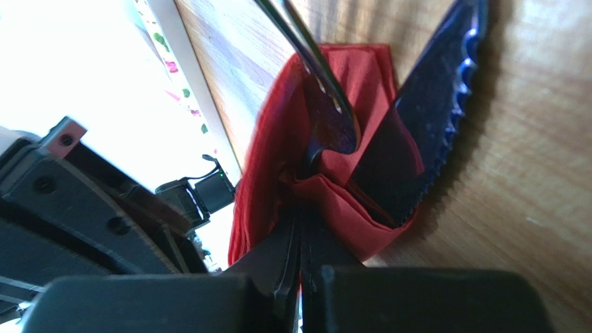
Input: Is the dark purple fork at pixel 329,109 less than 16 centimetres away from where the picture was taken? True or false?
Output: true
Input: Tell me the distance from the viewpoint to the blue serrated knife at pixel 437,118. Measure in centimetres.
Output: approximately 5.2 centimetres
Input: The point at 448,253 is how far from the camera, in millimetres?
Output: approximately 71 millimetres
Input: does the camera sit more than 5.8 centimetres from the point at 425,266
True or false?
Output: true
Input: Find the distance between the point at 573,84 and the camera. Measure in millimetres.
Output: approximately 33 millimetres
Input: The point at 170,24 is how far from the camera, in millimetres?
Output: approximately 246 millimetres
